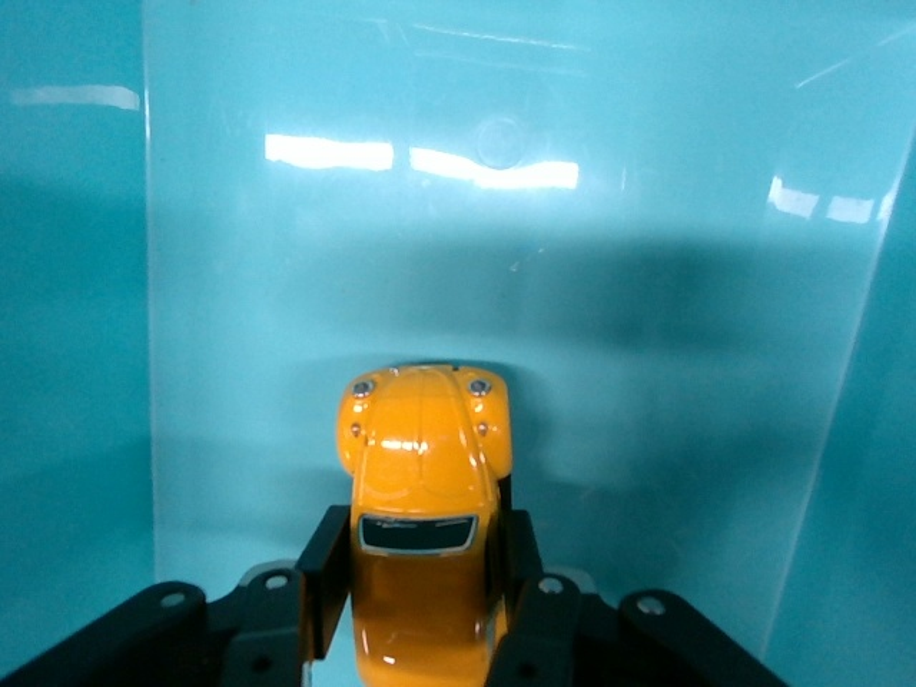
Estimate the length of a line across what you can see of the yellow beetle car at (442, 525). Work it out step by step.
Actual size ≈ 3.7 cm
Edges: (351, 525), (497, 525)
Apparent size = 497 - 351 = 146 px
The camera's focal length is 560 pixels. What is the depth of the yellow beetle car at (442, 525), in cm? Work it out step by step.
Depth = focal length · actual size / apparent size = 560 · 3.7 / 146 = 14.2 cm
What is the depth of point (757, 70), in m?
0.150
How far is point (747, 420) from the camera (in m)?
0.171
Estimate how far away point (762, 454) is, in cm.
17.3
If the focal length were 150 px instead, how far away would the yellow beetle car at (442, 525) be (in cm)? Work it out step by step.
Depth = focal length · actual size / apparent size = 150 · 3.7 / 146 = 3.8 cm
